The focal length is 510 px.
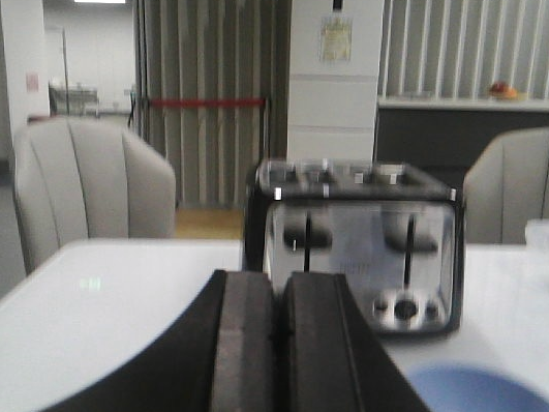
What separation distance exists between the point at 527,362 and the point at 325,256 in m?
0.249

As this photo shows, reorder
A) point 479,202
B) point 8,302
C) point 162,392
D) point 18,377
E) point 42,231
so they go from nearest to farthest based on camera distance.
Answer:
point 162,392
point 18,377
point 8,302
point 42,231
point 479,202

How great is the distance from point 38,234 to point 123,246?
0.644 meters

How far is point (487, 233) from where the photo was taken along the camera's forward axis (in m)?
1.674

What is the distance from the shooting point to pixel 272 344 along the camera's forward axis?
0.091m

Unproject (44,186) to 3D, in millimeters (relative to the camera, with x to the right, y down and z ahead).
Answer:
(-663, -56, 1481)

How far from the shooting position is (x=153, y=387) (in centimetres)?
7.3

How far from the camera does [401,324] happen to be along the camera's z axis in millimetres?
585

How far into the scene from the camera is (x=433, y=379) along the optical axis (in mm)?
452

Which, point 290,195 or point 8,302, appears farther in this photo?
point 8,302

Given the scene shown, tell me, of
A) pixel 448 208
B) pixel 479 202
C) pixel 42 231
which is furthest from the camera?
pixel 479 202

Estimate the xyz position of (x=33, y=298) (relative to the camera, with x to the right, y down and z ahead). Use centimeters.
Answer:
(-32.3, 12.4, 69.2)

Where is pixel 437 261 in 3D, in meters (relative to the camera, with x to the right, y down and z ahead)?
(0.185, 0.062, 0.575)

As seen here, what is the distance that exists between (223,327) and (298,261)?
0.488 m

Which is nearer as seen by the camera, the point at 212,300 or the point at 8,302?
the point at 212,300

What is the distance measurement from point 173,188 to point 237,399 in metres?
1.630

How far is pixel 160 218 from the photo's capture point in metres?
1.664

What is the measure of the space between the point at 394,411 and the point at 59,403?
0.046 m

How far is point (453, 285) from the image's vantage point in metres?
0.581

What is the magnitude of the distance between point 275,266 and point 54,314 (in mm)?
292

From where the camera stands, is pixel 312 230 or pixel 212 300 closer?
pixel 212 300

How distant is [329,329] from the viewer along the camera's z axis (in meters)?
0.094

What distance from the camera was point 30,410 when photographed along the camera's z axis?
0.462 meters
